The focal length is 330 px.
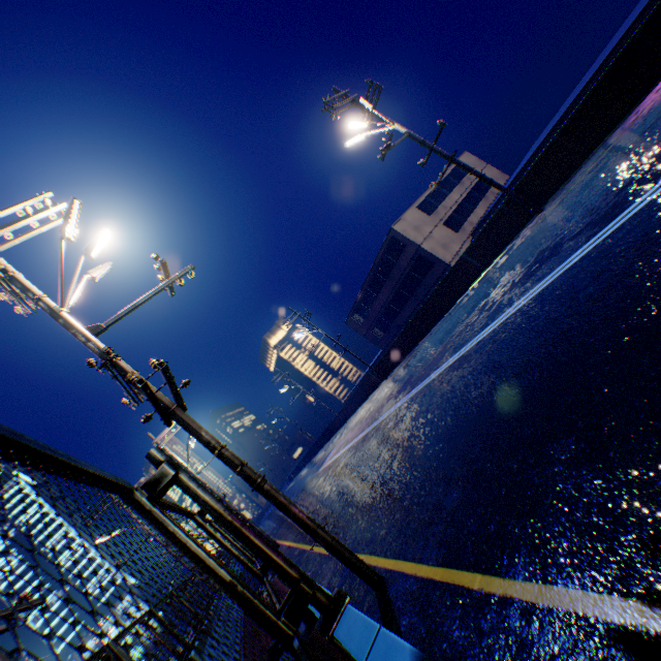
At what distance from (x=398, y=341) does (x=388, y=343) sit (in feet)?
58.0

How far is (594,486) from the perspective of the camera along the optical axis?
2.56 m

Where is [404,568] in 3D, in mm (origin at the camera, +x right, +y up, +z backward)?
(973, -3137, -4355)

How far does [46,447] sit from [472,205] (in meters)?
41.2

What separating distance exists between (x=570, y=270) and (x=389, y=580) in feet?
19.3

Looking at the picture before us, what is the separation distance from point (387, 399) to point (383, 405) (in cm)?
40

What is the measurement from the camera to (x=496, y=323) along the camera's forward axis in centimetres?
805

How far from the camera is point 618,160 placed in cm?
777

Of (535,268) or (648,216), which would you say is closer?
(648,216)

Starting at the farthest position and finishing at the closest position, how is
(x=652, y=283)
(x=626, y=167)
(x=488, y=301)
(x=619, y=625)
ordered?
1. (x=488, y=301)
2. (x=626, y=167)
3. (x=652, y=283)
4. (x=619, y=625)

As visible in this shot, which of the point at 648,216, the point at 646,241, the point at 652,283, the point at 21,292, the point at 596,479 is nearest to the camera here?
the point at 596,479

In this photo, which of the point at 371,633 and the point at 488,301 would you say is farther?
the point at 488,301

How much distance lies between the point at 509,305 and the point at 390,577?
640cm

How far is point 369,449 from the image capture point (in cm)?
1245

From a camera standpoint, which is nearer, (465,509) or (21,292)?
(465,509)

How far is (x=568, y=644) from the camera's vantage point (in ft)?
6.57

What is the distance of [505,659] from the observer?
230 cm

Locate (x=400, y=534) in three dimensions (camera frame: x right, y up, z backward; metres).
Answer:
(1.09, -3.18, -5.15)

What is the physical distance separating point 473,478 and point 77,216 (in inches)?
304

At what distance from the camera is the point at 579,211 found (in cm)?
789

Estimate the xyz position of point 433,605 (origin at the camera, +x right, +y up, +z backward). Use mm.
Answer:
(1043, -2793, -3354)

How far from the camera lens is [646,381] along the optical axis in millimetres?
2777

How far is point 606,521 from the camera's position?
2.29 meters
